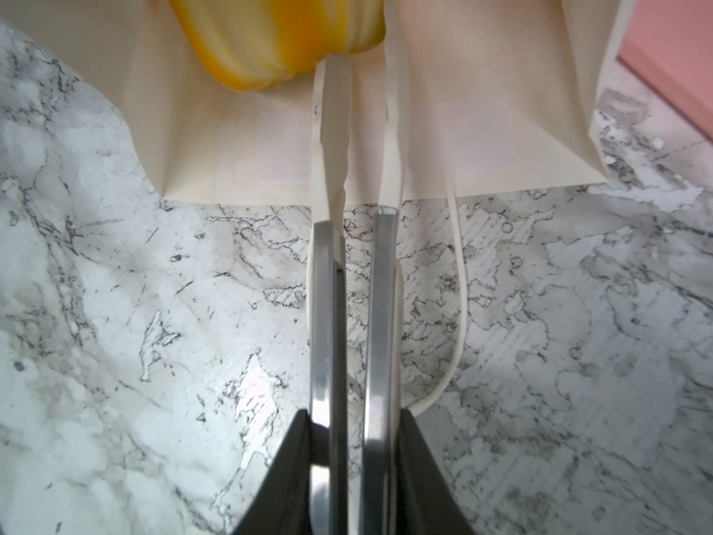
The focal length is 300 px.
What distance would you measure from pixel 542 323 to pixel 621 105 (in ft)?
0.36

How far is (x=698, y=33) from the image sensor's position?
0.475 ft

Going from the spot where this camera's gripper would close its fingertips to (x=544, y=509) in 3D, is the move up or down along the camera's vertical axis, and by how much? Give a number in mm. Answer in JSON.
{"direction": "down", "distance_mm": 42}

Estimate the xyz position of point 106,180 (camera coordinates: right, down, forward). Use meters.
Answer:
(-0.145, -0.047, 0.173)

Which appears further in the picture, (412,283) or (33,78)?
(33,78)

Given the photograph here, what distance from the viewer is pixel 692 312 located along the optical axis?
12.7 cm

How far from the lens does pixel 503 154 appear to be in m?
0.15

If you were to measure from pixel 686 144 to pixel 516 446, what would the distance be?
153mm

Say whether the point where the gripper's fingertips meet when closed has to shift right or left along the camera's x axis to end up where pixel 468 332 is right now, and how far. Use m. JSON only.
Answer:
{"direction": "right", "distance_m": 0.051}

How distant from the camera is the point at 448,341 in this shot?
13.6cm

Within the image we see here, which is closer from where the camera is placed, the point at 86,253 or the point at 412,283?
the point at 412,283

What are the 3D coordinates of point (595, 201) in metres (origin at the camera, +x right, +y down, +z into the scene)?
(0.112, -0.029, 0.140)

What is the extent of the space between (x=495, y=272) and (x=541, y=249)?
0.92 inches

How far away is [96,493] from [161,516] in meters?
0.03

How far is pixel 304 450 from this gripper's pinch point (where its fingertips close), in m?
0.03

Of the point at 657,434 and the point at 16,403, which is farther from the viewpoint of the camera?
the point at 16,403

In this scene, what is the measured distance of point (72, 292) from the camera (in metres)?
0.16

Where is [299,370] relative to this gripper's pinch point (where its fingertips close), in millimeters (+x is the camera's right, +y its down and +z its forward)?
(-26, -3, 46)

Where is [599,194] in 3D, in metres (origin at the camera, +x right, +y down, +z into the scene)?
(0.115, -0.032, 0.140)

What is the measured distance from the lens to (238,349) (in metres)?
0.15

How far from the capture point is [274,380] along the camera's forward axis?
142mm

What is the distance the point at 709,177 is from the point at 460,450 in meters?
0.16

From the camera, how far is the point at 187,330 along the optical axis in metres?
0.15

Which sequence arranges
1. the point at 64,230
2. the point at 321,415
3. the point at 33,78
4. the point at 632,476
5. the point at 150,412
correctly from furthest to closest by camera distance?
1. the point at 33,78
2. the point at 64,230
3. the point at 150,412
4. the point at 632,476
5. the point at 321,415

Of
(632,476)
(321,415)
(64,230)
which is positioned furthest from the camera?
(64,230)

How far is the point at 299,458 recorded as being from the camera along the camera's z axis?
2.68 inches

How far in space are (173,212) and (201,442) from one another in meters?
0.11
